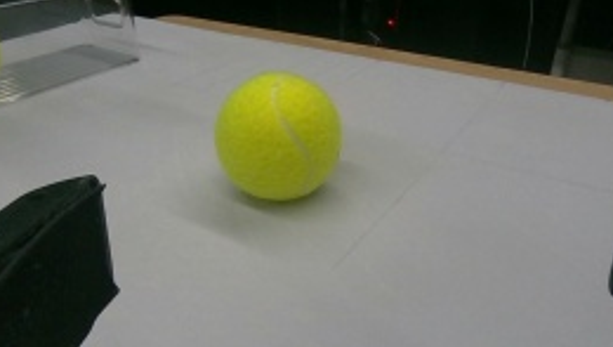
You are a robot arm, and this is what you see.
<question>So how far away from us is point (111, 34) in this picture?
a) 837 millimeters
b) 466 millimeters</question>
<answer>b</answer>
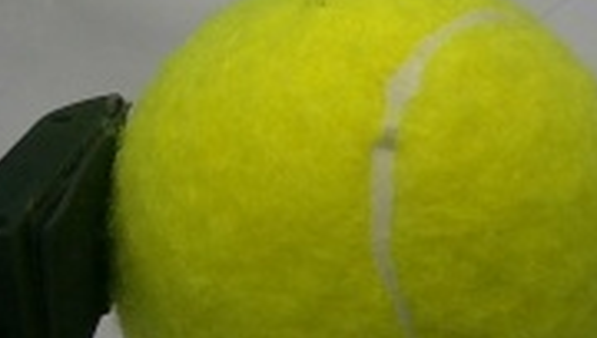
<question>So how far away from us is point (177, 157) in this picture?
a) 30 millimeters
b) 62 millimeters</question>
<answer>b</answer>
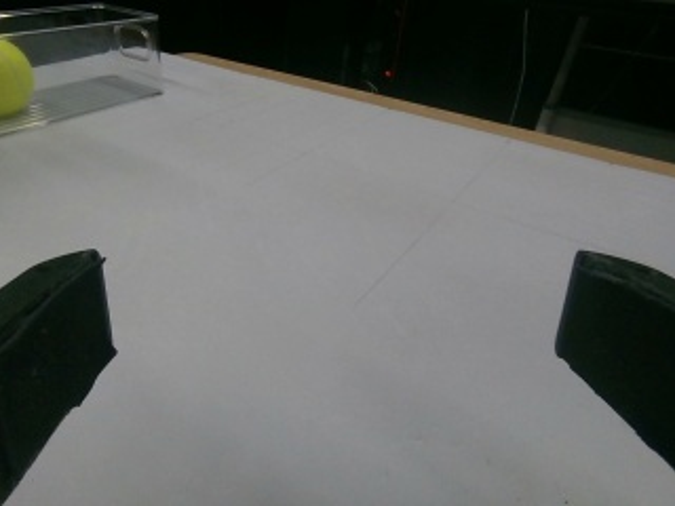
<question>So how far away from us is point (268, 150) in this picture?
a) 235 millimeters
b) 359 millimeters</question>
<answer>b</answer>
